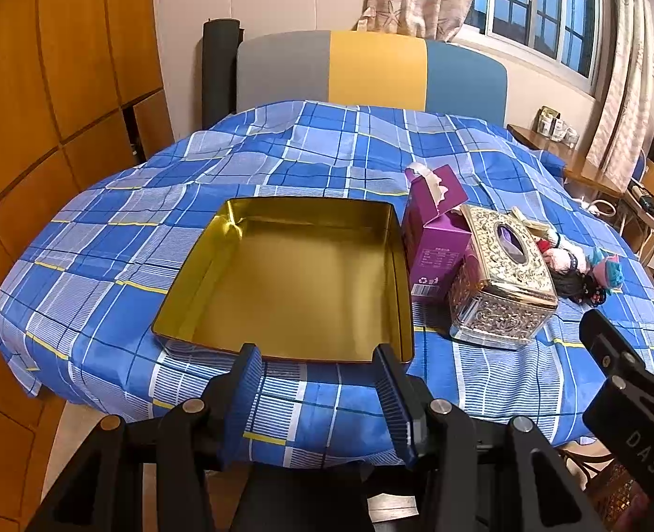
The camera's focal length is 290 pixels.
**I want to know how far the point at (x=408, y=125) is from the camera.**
89.6 centimeters

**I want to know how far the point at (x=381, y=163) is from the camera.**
72.1 centimeters

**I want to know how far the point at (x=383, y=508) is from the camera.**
54.0 centimeters

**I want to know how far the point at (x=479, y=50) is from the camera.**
99.8 centimeters

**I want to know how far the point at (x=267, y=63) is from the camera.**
93.7 centimeters

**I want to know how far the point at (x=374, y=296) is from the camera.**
37.8 centimeters

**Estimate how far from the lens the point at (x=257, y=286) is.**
39.1 centimeters

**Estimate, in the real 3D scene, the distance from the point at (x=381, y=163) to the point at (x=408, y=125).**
31.0 centimeters

